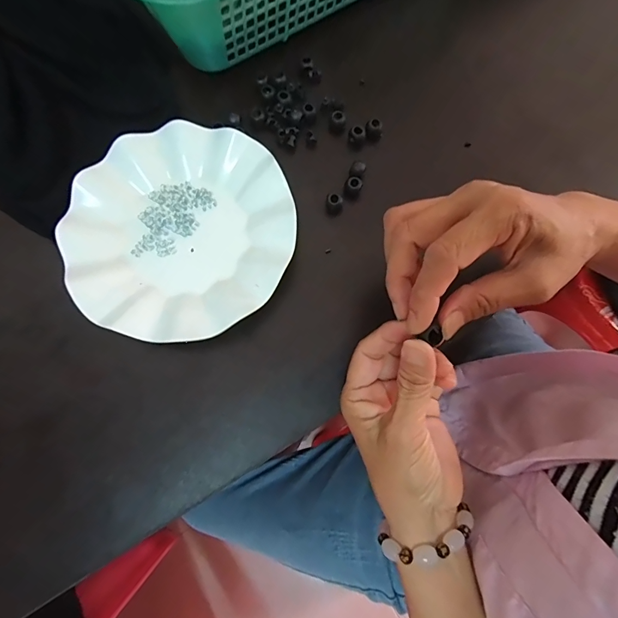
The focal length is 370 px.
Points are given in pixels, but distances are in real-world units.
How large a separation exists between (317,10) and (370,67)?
0.071m

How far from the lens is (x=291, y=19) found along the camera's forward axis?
0.342 meters

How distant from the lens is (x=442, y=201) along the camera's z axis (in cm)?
21.4

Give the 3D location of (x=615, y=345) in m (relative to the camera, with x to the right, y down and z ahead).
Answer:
(0.519, 0.061, 0.630)

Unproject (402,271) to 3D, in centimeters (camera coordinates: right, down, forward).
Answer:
(5.5, -2.2, 21.9)

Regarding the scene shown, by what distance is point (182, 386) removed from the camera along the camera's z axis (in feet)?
0.998

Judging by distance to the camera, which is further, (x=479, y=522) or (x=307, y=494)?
(x=307, y=494)

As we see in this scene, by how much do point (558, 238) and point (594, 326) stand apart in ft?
1.865

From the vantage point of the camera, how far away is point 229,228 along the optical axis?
321 millimetres

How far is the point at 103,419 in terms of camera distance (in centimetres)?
29.6

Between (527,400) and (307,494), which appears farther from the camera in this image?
(307,494)

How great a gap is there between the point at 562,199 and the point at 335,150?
19.5 cm

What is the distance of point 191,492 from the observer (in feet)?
0.909

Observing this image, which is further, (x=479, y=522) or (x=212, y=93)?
(x=212, y=93)

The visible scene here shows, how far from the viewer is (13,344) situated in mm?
308

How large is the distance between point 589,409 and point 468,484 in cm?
10.4

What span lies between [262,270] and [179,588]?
928 mm

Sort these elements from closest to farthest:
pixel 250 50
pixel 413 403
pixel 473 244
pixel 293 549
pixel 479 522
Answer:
pixel 473 244, pixel 413 403, pixel 479 522, pixel 250 50, pixel 293 549

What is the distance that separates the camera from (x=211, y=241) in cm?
31.9

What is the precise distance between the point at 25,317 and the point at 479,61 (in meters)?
0.486

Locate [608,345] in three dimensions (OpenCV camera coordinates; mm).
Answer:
(516, 62, 641)

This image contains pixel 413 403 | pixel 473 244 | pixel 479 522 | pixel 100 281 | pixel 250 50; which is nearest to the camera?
pixel 473 244

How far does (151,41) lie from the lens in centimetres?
33.4
